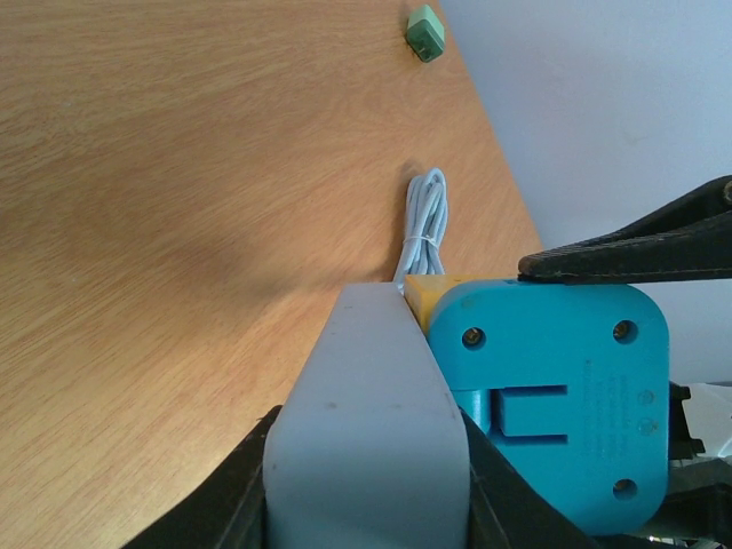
Prompt: What's the range from the camera to the point at [469, 140]?
Response: about 0.555 m

Prompt: What's the range from the camera to the point at [347, 360]?
Response: about 0.085 m

Prompt: What's the range from the camera to the point at [111, 68]?
Response: about 0.222 m

Prompt: What's the range from the camera to the point at [326, 245]?
Response: about 0.313 m

Prompt: What's the range from the camera to the point at [623, 168]?
Response: about 0.633 m

